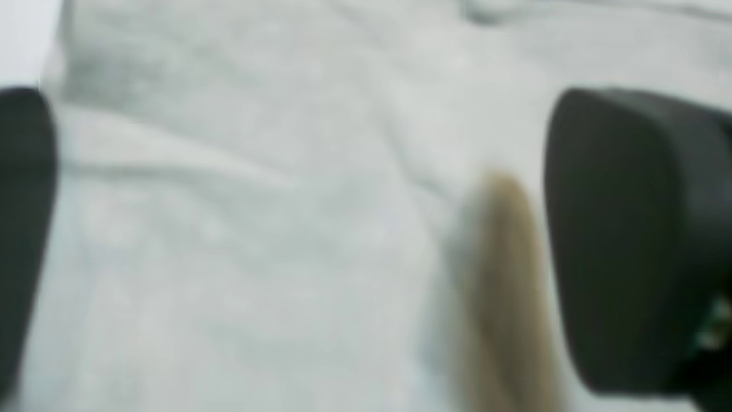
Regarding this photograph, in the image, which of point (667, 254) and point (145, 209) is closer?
point (667, 254)

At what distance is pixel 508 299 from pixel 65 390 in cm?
8.3

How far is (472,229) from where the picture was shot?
0.143m

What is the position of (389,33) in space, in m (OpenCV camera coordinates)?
(0.004, -0.034, 0.143)

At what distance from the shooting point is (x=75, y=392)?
122 millimetres

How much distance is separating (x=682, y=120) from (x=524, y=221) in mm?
71

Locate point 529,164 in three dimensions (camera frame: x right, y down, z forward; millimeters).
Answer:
(32, -9, 147)

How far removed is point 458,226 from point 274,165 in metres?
0.038

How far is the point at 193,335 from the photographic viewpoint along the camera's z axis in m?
0.128

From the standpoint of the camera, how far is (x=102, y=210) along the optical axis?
4.95 inches

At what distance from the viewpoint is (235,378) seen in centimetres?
12.9

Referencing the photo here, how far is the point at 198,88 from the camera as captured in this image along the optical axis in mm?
132

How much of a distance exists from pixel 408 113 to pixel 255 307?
0.048 metres

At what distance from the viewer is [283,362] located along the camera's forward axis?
5.16 inches

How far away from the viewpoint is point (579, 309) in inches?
3.66

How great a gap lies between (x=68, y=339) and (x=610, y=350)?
0.289ft

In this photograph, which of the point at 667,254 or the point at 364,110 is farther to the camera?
the point at 364,110

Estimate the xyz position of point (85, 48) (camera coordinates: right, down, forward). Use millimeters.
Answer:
(-51, -29, 127)

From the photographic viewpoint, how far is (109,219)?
0.126 meters

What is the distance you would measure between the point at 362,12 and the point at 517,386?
0.257 feet
